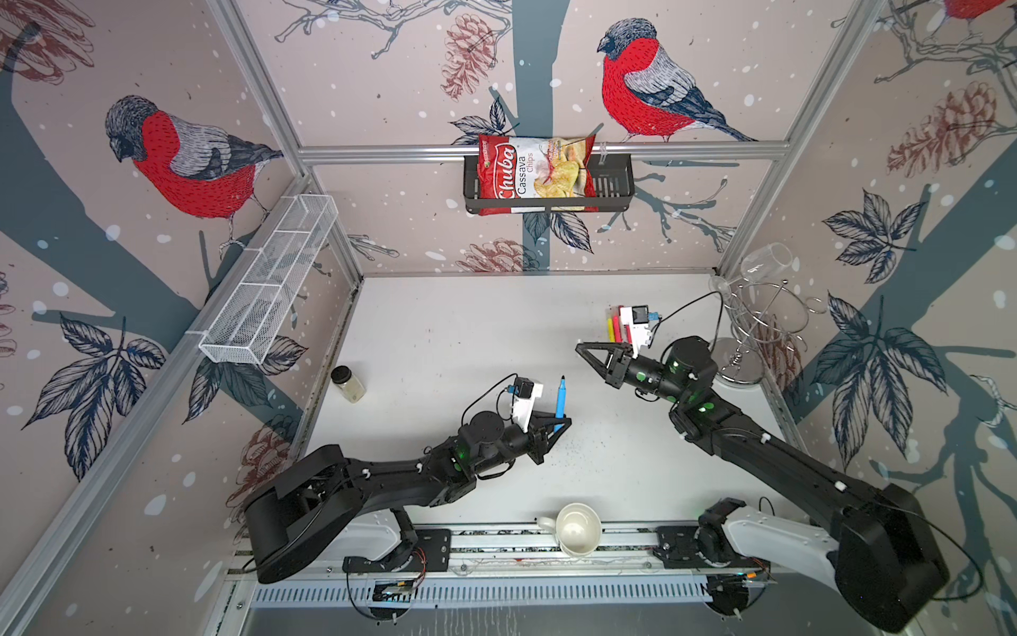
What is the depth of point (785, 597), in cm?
71.0
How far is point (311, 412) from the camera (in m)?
0.994
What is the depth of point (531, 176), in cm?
89.8
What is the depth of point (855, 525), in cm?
40.3
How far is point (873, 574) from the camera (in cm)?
40.1
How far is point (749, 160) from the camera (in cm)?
98.2
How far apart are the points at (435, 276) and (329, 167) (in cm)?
43.4
